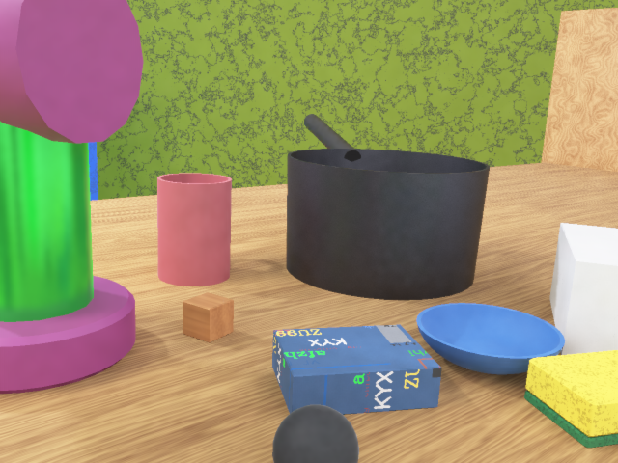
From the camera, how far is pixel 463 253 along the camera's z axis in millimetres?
567

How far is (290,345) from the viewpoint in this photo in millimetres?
378

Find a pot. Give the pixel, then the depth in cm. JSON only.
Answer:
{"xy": [382, 219], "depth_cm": 53.2}

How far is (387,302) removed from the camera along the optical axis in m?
0.544

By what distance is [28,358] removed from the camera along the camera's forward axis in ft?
1.158

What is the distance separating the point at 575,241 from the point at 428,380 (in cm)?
20.4

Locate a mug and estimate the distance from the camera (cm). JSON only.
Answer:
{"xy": [194, 229], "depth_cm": 54.9}

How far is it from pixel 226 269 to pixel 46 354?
0.238 metres

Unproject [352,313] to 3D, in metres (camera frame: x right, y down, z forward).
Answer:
(0.037, 0.069, 0.512)

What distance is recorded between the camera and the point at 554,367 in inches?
14.29

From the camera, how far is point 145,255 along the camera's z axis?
0.654 m

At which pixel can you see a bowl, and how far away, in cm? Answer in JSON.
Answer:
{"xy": [488, 337], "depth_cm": 46.2}

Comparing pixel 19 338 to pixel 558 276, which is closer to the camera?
pixel 19 338

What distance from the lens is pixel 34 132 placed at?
0.351 meters

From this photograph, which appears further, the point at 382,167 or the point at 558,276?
the point at 382,167

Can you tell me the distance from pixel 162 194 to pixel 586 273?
13.88 inches

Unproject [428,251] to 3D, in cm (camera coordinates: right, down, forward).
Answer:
(10.5, 1.7, 54.3)

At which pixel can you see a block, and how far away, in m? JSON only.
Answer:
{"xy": [208, 316], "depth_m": 0.436}

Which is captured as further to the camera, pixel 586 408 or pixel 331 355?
pixel 331 355

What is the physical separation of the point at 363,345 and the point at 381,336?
2.1 cm

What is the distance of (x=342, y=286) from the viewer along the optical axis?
1.829 ft
